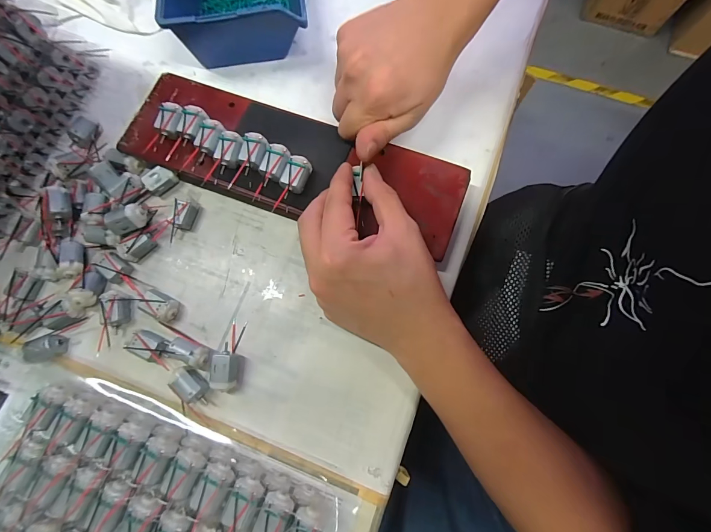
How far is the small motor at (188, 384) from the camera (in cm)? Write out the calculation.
Endpoints: (176, 370), (204, 398)
Real size ≈ 3.0 cm
Apparent size = √((204 - 176)² + (398 - 370)²) = 40 px
Focal length ≈ 340 px
Depth = focal length × real size / apparent size = 340 × 3.0 / 40 = 25.5 cm
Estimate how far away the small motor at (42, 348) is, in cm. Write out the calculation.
Endpoints: (22, 355), (69, 342)
Real size ≈ 3.8 cm
Apparent size = √((69 - 22)² + (355 - 342)²) = 49 px
Depth = focal length × real size / apparent size = 340 × 3.8 / 49 = 26.4 cm
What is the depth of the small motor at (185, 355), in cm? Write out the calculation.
Endpoints: (168, 344), (209, 361)
Real size ≈ 3.4 cm
Apparent size = √((209 - 168)² + (361 - 344)²) = 44 px
Depth = focal length × real size / apparent size = 340 × 3.4 / 44 = 26.3 cm
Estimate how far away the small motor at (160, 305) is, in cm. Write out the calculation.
Endpoints: (142, 296), (178, 316)
Real size ≈ 3.4 cm
Apparent size = √((178 - 142)² + (316 - 296)²) = 41 px
Depth = focal length × real size / apparent size = 340 × 3.4 / 41 = 28.2 cm
